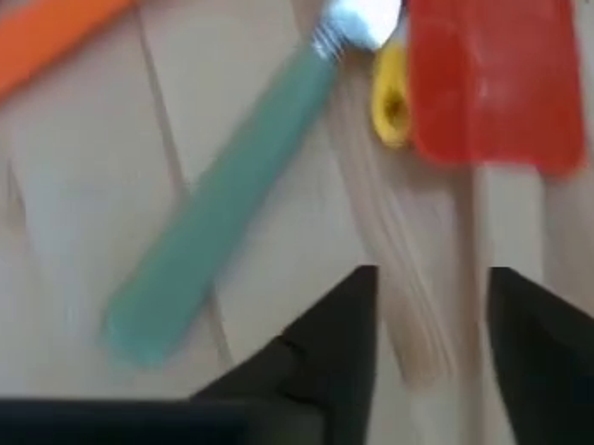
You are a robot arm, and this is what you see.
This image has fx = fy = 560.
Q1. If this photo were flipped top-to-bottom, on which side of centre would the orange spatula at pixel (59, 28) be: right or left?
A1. Left.

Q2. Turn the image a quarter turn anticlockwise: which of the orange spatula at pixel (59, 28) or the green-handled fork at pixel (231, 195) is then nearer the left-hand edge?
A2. The orange spatula.

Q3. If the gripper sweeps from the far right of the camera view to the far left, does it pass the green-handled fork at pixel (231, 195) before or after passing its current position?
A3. After.

